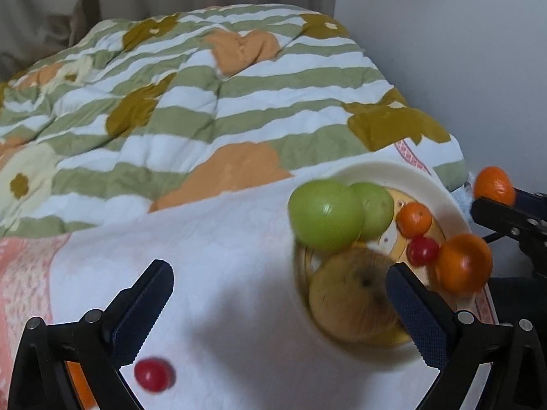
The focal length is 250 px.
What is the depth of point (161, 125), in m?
0.443
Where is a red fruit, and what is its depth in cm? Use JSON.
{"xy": [422, 248], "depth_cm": 20.5}
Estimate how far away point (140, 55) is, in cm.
62.8
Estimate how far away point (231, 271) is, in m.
0.209
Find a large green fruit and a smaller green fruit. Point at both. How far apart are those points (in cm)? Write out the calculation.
Large green fruit: at (326, 215), depth ≈ 16.4 cm
Smaller green fruit: at (376, 201), depth ≈ 19.7 cm
Offset across the image ≈ 4.9 cm
Depth offset = 19.7 − 16.4 = 3.3 cm
Straight-line distance = √(offset across the image² + depth offset²) = √(4.9² + 3.3²) = 5.9 cm
